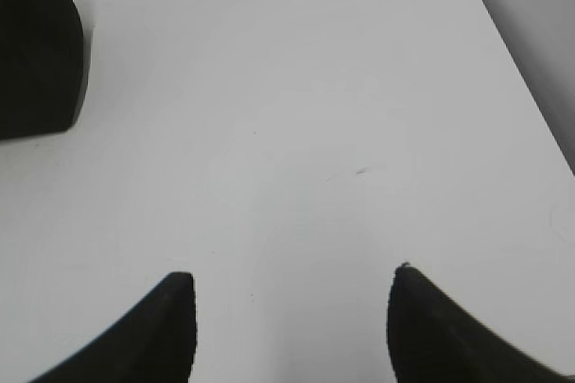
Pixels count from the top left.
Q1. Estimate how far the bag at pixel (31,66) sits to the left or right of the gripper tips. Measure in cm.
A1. left by 17.2 cm

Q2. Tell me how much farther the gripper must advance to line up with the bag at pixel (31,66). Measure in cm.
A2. roughly 23.2 cm

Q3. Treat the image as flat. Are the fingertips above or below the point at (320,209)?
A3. below

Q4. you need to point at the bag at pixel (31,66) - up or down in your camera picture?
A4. up

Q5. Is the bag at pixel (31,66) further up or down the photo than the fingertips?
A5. up

